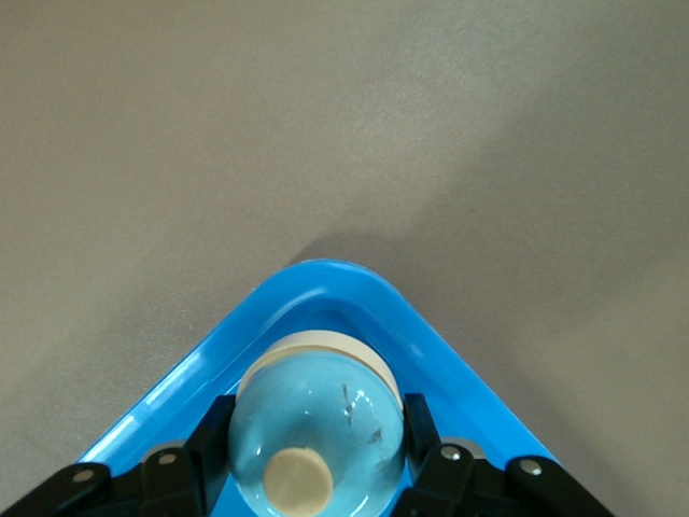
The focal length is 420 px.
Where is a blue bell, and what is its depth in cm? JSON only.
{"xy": [315, 431], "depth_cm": 11.9}
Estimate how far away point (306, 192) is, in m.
0.18
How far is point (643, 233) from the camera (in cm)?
19.1
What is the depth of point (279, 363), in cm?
13.3
